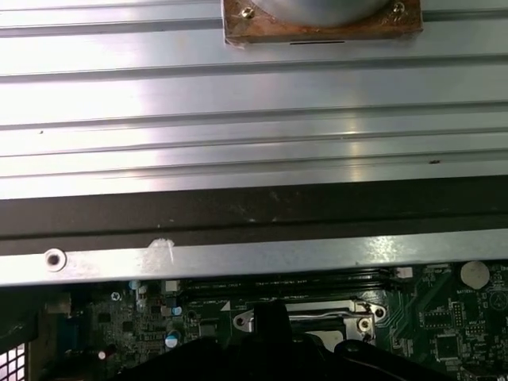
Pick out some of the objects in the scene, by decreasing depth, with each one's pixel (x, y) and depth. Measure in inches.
- green computer motherboard: [433, 319]; 8.4 in
- black RAM slot: [367, 279]; 8.3 in

